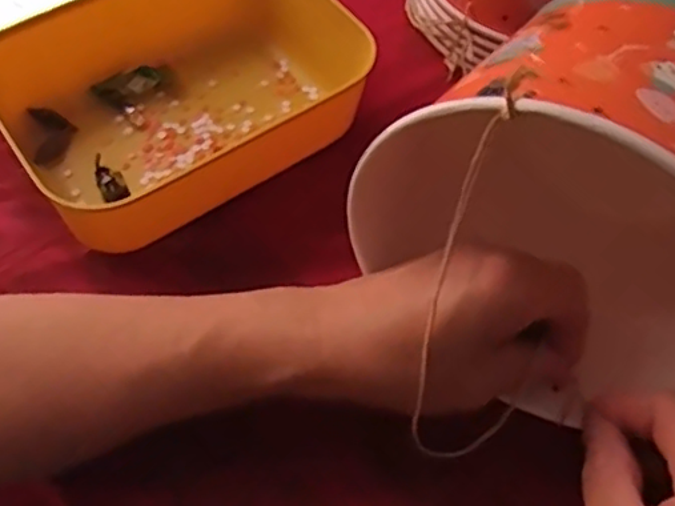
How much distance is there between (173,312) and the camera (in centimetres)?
30.8

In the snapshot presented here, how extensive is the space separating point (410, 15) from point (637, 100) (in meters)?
0.259

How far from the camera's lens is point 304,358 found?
292 millimetres

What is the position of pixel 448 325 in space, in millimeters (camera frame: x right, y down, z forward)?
(42, 27, 289)

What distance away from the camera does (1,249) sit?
15.00 inches

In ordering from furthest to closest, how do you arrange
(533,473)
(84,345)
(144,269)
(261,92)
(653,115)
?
(261,92), (144,269), (533,473), (84,345), (653,115)

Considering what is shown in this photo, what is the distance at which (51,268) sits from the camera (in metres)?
0.380

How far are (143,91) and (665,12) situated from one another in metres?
0.281

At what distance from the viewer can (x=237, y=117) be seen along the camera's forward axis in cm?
44.1

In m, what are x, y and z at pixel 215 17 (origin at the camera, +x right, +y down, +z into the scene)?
(-0.076, -0.146, 0.459)

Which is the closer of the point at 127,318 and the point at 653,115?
the point at 653,115

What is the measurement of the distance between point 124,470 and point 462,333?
0.516 feet

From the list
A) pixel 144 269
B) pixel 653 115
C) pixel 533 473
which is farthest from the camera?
pixel 144 269

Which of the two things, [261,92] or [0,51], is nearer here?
[0,51]

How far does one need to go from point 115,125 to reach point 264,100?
9.0cm

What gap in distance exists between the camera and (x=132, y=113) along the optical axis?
433mm

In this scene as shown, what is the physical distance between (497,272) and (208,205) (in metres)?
0.165

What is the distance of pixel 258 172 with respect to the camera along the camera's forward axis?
1.302ft

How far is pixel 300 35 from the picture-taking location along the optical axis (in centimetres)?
47.1

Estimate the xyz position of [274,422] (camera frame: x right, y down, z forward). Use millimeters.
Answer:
(-28, 75, 336)

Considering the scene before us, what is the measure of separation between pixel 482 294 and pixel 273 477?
122mm

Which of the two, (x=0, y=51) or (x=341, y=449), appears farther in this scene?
(x=0, y=51)

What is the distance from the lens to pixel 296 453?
33.4 cm
